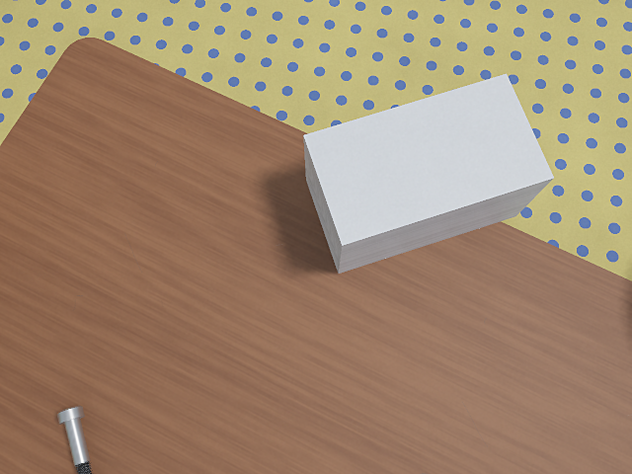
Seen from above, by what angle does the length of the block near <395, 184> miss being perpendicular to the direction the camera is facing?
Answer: 18 deg
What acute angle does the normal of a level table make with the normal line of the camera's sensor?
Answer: 16 deg
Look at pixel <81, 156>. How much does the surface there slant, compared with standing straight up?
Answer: 90 deg
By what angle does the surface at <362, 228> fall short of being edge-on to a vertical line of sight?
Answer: 90 deg
